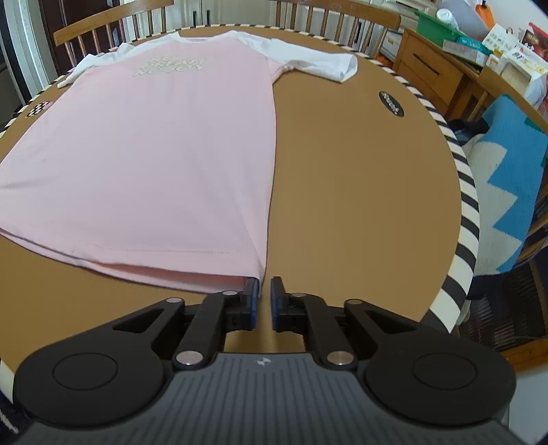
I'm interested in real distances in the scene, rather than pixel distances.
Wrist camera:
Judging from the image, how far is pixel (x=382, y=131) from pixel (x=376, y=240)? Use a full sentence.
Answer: Pixel (x=376, y=240) lies at a distance from pixel (x=382, y=131) of about 17 centimetres.
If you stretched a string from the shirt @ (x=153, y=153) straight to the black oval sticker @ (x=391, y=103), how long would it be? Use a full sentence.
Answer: The black oval sticker @ (x=391, y=103) lies at a distance from the shirt @ (x=153, y=153) of about 35 centimetres.
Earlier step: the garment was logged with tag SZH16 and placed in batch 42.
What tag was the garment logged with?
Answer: The garment was logged with tag SZH16.
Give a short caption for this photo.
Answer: Gripper at a pink garment on a table
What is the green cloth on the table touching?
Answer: The cloth is pink; the gripper's touching it.
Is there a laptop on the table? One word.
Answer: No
